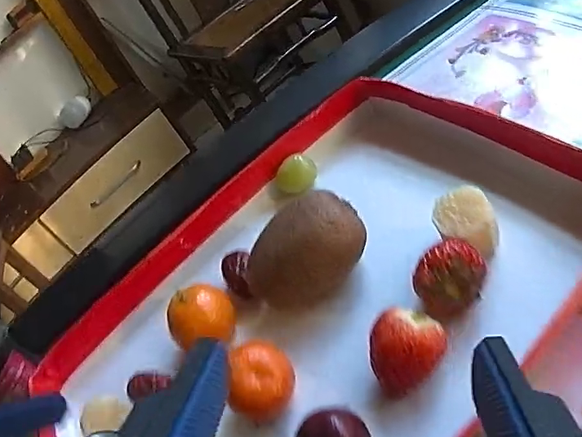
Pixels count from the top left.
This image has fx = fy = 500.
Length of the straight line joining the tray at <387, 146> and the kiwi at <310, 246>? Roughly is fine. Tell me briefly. Roughly 10 centimetres in a straight line.
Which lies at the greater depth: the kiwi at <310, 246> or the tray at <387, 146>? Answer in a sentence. The tray is the farther one.
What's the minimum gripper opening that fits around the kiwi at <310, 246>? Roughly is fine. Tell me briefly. Close to 5 centimetres.
